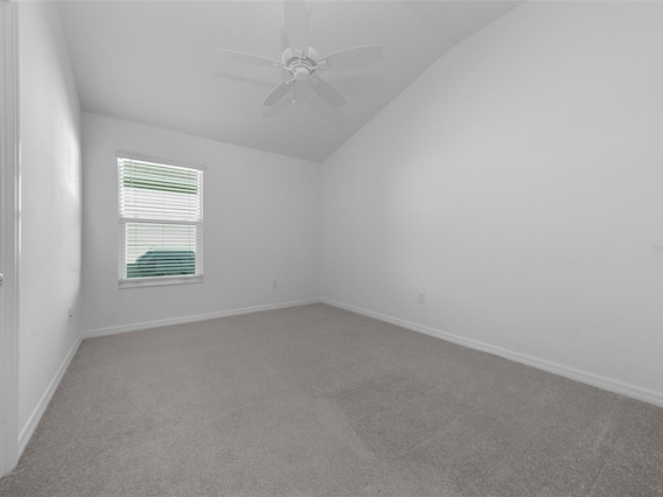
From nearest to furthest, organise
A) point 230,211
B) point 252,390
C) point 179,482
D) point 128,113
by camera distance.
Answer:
point 179,482, point 252,390, point 128,113, point 230,211

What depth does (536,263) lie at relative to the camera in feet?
8.38

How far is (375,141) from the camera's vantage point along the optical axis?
4.00m

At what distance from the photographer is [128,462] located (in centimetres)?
135

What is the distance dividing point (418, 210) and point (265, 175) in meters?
2.31

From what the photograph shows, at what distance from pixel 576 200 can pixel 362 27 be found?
2348 mm

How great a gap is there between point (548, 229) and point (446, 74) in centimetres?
194

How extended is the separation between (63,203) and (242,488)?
2370mm

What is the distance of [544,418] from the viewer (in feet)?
5.93

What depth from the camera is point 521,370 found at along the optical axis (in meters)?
2.46

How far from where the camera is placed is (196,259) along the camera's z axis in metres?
3.74

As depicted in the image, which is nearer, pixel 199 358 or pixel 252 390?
pixel 252 390

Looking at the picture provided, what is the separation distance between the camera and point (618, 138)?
7.08 ft

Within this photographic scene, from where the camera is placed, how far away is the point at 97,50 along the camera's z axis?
2.40 meters

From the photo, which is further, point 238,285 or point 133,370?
point 238,285

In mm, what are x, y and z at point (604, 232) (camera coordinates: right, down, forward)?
(2003, -115, 2217)

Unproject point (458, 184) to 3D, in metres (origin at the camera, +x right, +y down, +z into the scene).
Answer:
(1.32, -0.67, 3.08)

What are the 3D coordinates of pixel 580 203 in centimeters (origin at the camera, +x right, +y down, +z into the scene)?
(192, -35, 232)

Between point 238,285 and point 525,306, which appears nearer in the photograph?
point 525,306

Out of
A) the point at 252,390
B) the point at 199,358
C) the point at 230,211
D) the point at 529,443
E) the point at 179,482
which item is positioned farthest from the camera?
the point at 230,211

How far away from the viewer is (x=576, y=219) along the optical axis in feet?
7.68

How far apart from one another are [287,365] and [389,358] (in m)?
0.92

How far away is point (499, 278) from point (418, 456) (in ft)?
6.23
